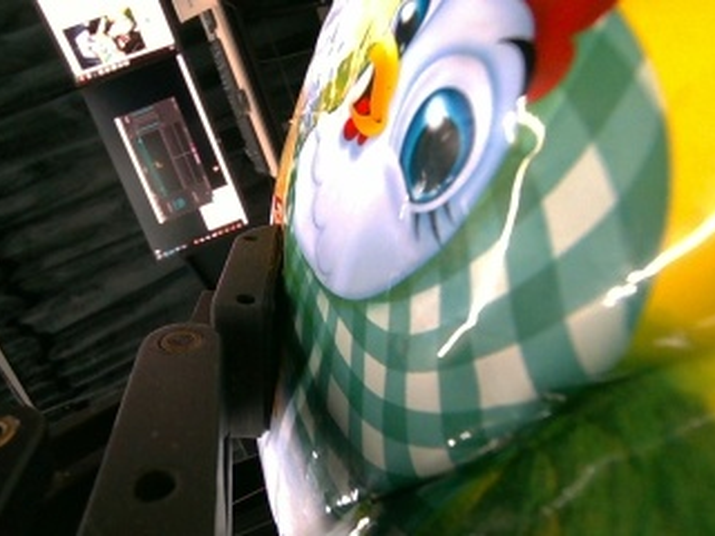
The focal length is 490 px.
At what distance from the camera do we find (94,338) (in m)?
2.019

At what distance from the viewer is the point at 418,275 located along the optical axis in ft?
0.223

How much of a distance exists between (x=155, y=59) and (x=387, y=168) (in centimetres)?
167.3

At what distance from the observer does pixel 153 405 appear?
0.071 metres

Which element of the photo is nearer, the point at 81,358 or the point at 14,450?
the point at 14,450

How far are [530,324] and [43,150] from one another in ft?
7.217

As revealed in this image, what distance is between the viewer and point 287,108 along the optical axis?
1.725 meters

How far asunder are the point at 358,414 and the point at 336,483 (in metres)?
0.015

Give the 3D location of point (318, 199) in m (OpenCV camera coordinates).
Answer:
(-0.008, -0.013, 0.093)

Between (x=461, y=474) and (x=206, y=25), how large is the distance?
163.0cm

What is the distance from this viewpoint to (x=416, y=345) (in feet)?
0.221

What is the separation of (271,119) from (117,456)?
3.664 ft

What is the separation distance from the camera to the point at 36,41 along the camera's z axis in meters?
1.711

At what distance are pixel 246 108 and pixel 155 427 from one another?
1.410 meters

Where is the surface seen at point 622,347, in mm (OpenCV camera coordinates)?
(26, 8, 49)

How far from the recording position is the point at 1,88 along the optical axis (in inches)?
68.06

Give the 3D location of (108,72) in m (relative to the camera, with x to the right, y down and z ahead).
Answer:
(-0.783, -0.615, 1.459)

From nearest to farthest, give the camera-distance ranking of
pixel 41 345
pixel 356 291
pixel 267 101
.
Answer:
pixel 356 291
pixel 267 101
pixel 41 345

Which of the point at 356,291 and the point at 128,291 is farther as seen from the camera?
the point at 128,291

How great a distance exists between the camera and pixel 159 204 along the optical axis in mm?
1588

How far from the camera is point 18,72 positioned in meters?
1.725

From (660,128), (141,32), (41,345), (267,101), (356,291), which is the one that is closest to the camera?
(660,128)
